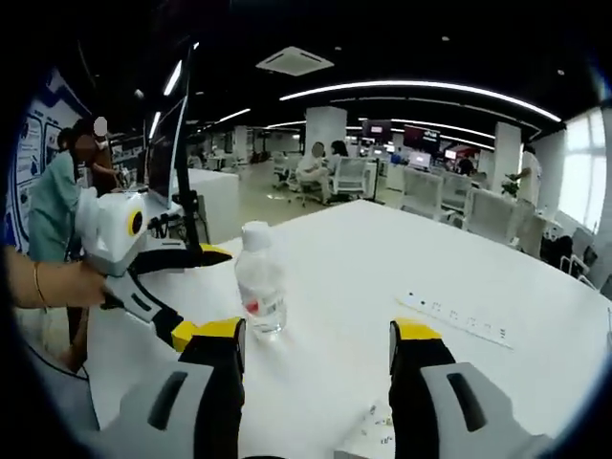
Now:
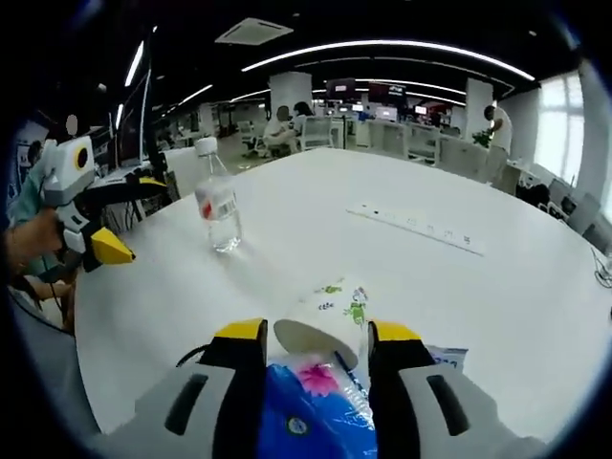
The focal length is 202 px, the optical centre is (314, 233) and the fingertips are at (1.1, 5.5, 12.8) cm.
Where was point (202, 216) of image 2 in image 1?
[245, 309]
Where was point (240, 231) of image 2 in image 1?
[284, 320]
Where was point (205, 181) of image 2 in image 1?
[255, 284]
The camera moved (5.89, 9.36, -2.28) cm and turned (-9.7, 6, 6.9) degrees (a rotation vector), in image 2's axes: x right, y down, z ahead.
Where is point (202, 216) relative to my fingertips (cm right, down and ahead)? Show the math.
Match in image 1: (245, 309)
Lens distortion: too large to triangulate
Depth by eye ≈ 26.8 cm
Right of the camera ≈ -16.9 cm
Down from the camera ≈ -2.5 cm
From the fingertips = (right, down, depth) − fingertips = (-16.9, -2.5, 26.8) − (1.1, 5.5, 12.8) = (-18.0, -8.0, 14.0) cm
Between the fingers? no
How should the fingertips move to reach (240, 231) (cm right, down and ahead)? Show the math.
Match in image 1: (284, 320)
Lens distortion: too large to triangulate
Depth by eye ≈ 31.6 cm
Right of the camera ≈ -12.2 cm
Down from the camera ≈ -0.2 cm
From the fingertips = (right, down, depth) − fingertips = (-12.2, -0.2, 31.6) − (1.1, 5.5, 12.8) = (-13.3, -5.7, 18.8) cm
Between the fingers? no
